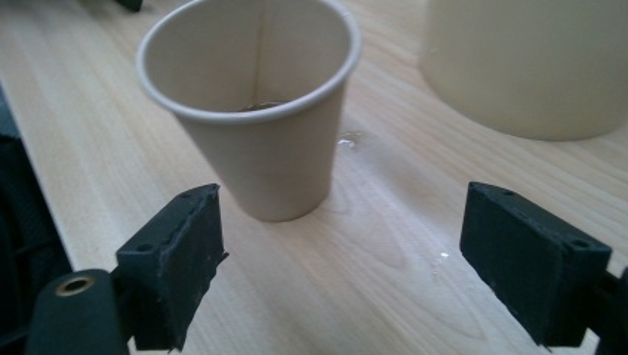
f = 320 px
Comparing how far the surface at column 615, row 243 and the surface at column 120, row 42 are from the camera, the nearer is the surface at column 615, row 243.
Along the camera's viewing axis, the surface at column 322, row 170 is 138 millimetres out.
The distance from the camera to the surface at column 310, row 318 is 134 millimetres.
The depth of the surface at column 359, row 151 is 182 millimetres.
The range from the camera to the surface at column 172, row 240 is 68 millimetres.
